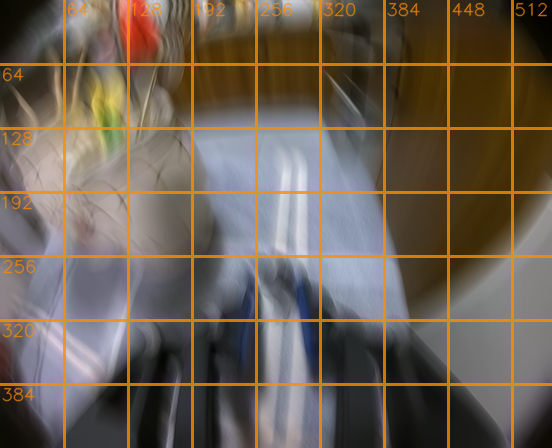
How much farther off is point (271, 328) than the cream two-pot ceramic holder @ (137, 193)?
about 25 millimetres
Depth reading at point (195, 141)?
about 1317 millimetres
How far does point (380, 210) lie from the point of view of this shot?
about 163 millimetres
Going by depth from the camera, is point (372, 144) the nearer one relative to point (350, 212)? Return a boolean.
false
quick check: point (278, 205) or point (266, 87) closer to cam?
point (278, 205)
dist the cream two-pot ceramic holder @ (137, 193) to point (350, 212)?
about 146 millimetres
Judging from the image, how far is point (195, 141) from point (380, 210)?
about 1453 millimetres
